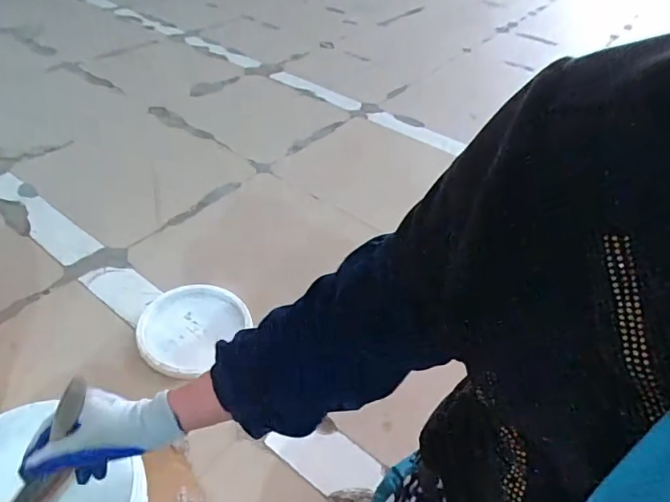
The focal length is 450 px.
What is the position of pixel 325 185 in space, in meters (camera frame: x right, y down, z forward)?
(-0.033, -0.204, 1.420)

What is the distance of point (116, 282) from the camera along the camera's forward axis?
2.910ft

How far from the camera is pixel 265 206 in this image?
1106 mm

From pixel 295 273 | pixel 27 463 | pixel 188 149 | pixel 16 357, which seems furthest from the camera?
pixel 188 149

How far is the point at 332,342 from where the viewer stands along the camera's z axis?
1.272ft

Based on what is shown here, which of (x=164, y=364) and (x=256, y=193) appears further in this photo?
(x=256, y=193)

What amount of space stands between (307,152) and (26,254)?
778 mm

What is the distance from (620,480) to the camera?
0.18 metres

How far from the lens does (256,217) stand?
3.659ft

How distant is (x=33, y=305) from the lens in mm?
809

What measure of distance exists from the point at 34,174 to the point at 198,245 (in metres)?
0.47

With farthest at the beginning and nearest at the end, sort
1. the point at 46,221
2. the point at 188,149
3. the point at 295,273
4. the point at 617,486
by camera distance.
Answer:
the point at 188,149 → the point at 295,273 → the point at 46,221 → the point at 617,486

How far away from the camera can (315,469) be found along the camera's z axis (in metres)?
0.70

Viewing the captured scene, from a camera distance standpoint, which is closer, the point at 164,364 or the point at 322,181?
the point at 164,364

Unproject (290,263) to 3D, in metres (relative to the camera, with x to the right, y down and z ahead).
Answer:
(-0.123, 0.033, 1.211)

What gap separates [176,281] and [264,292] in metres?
0.24

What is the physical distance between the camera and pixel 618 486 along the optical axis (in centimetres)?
18.3

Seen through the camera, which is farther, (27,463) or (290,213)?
(290,213)

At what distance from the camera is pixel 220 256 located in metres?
1.14

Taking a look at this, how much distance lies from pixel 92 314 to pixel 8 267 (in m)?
0.28

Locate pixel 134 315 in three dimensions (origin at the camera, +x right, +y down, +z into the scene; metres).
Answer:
(-0.388, 0.125, 0.846)

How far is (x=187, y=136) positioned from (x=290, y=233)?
452 millimetres

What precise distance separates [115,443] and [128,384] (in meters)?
0.37
